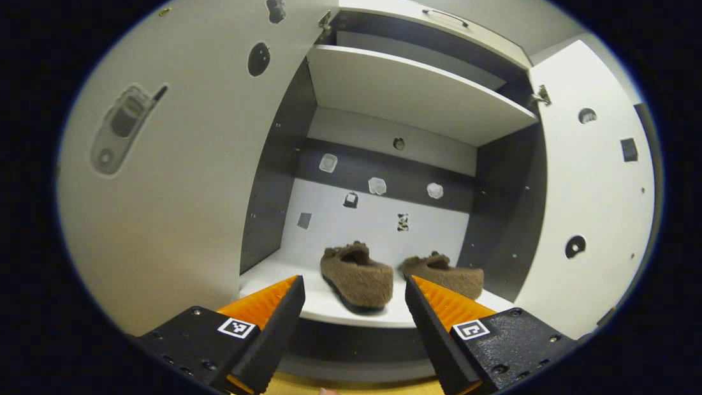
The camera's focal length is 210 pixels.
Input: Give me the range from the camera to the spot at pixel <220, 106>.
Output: 114 mm
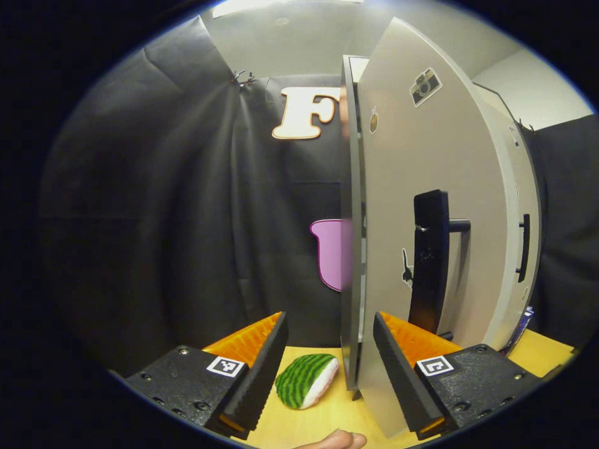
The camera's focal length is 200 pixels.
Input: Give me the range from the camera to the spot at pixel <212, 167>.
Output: 540 mm
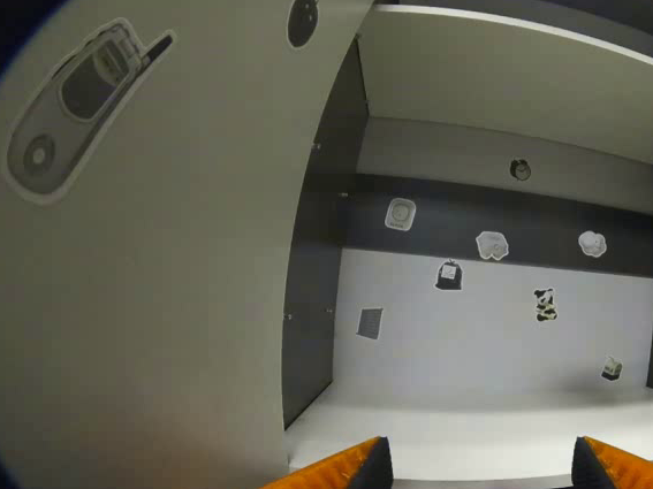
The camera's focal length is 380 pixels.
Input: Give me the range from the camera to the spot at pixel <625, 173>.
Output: 426 mm
